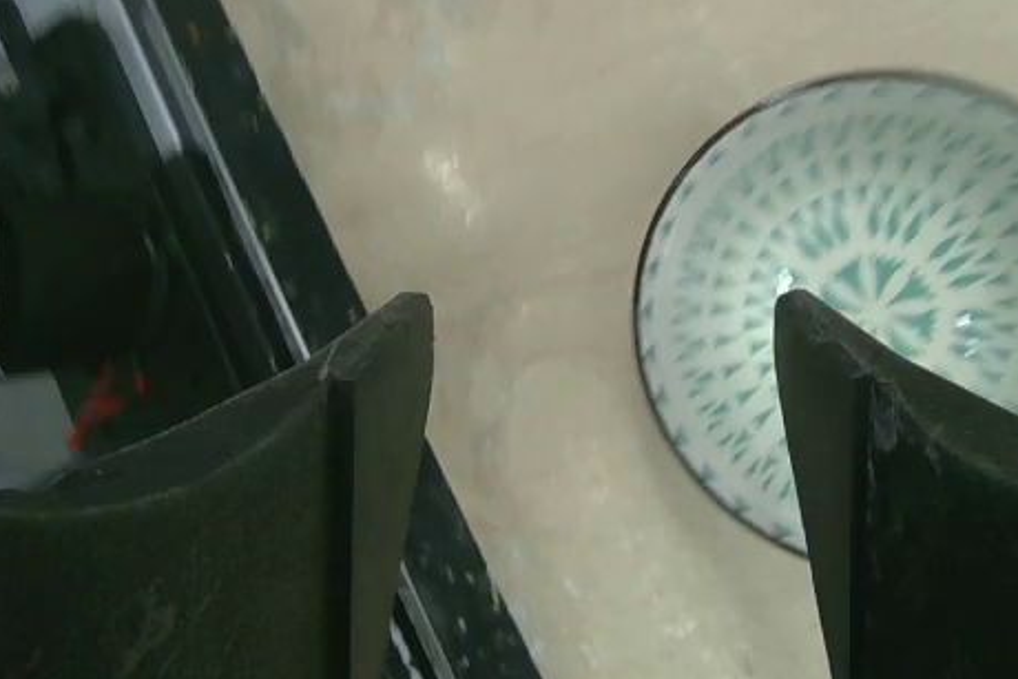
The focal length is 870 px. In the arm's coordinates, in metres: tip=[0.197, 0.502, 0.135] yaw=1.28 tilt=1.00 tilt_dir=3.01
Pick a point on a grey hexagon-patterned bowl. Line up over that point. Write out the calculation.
Grey hexagon-patterned bowl: at (910, 197)
Where the gripper would land: (663, 301)
Gap right in the picture ≈ 0.061 m
Gap up in the picture ≈ 0.028 m
Picture right, in the arm's axes = (cos(yaw), sin(yaw)) = (cos(1.28), sin(1.28)) = (0.287, 0.958)
Picture up, in the arm's axes = (-sin(yaw), cos(yaw)) = (-0.958, 0.287)
Move = gap right × picture right + gap up × picture up = 0.061 × (0.287, 0.958) + 0.028 × (-0.958, 0.287) = (-0.009, 0.066) m
New position = tip + move = (0.197, 0.502) + (-0.009, 0.066) = (0.188, 0.568) m
Length of the move = √((-0.009)² + 0.066²) = 0.067 m
Lined up before the move (within 0.02 m)? 0.067 ≥ 0.02, so no
